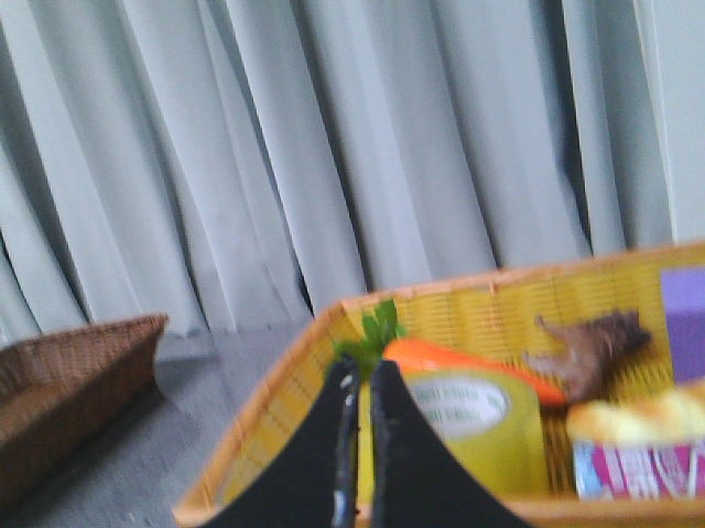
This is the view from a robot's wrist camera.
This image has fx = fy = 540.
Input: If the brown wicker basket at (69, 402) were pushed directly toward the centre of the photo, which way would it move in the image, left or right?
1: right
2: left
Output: 1: right
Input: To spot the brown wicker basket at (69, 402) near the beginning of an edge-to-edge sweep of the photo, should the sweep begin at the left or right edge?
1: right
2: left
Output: 2: left
